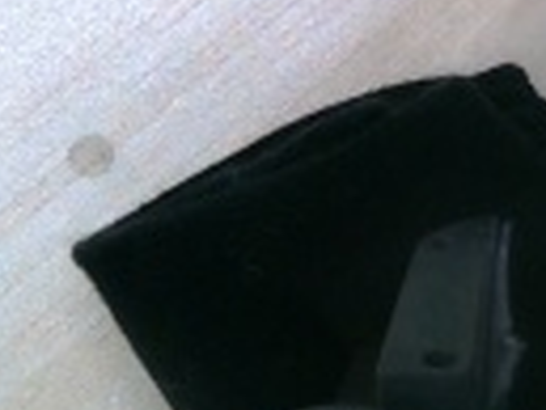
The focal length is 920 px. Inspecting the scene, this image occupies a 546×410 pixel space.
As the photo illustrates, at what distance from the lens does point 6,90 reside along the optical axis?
0.146 meters

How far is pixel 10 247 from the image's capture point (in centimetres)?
14.6

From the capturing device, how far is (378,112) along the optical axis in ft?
0.454

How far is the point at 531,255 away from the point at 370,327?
0.025m

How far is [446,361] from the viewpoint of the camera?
0.240ft

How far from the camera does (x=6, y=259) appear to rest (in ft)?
0.479

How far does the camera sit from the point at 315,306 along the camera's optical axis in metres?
0.129

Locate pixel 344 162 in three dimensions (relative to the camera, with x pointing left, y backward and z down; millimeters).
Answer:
(-11, -132, -6)

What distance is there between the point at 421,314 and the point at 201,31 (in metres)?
0.081

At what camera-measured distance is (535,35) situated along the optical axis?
15.5 centimetres

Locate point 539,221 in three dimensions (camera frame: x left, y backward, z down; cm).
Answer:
(-3.8, -12.8, 0.2)

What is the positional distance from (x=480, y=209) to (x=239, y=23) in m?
0.050

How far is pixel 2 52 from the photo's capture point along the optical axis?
14.6 cm

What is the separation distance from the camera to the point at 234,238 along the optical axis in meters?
0.142

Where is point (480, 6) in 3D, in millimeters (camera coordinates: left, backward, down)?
(-35, -154, -34)
